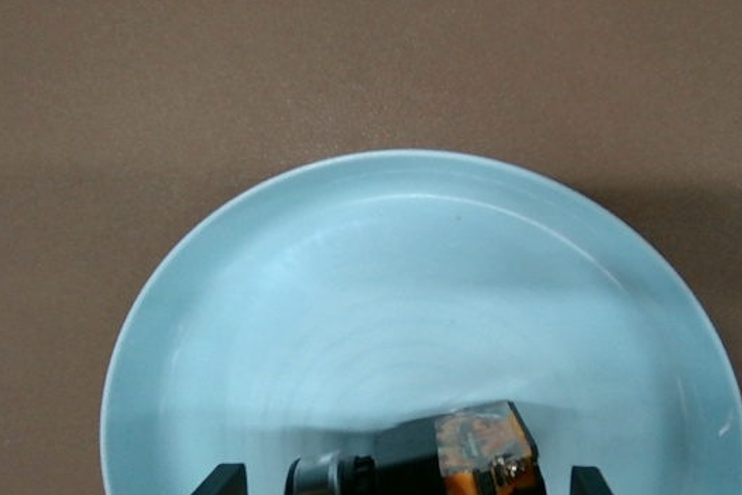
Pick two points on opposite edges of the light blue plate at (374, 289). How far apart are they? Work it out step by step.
True size: about 17.6 cm
Edge pixels: (106, 386), (735, 386)
Size in the image = 735 - 106 = 629 px
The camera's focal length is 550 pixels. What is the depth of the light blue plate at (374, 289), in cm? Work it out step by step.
Distance from the camera = focal length * true size / size in the image = 550 * 17.6 / 629 = 15.4 cm
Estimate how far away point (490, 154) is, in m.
0.16
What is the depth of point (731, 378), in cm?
14.3
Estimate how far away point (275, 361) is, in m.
0.17
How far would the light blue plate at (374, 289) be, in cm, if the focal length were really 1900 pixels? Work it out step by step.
Distance from the camera = focal length * true size / size in the image = 1900 * 17.6 / 629 = 53.2 cm
